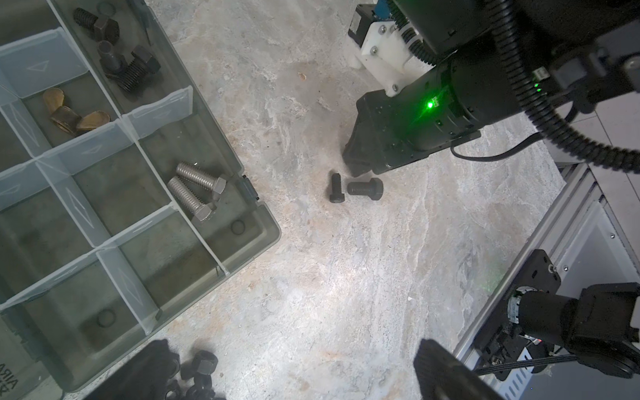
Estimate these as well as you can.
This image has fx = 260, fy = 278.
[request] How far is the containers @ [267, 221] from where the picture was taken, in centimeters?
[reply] 26.1 centimeters.
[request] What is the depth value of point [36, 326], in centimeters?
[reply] 17.9 centimeters.
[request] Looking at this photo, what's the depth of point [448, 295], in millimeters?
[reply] 397 millimeters.
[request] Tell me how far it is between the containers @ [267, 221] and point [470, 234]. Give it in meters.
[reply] 0.327 meters.
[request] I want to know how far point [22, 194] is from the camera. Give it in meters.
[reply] 0.190 meters.
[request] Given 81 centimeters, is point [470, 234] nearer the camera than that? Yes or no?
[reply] Yes.
